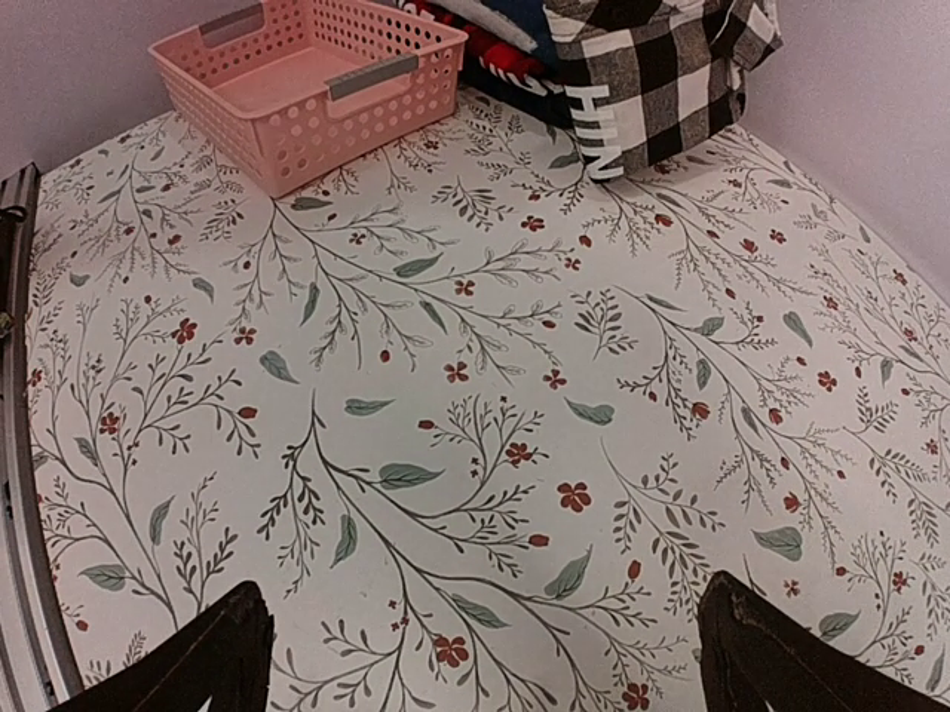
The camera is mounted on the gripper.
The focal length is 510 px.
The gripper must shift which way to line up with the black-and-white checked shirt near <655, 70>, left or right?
right
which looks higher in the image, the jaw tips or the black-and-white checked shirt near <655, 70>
the black-and-white checked shirt near <655, 70>
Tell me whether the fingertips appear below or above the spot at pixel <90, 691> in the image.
above
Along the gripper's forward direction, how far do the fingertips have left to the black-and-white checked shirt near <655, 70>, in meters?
0.295
